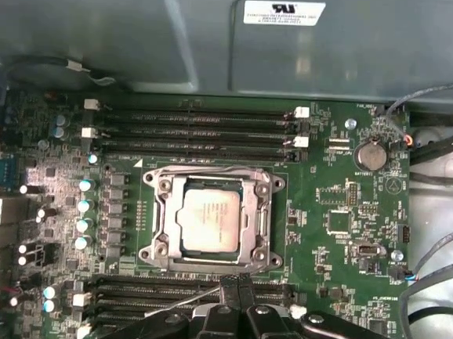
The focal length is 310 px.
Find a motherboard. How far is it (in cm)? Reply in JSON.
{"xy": [159, 194], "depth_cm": 22.3}
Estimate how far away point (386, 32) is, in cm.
13.2
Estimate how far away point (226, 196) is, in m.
0.219
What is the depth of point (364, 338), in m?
0.096
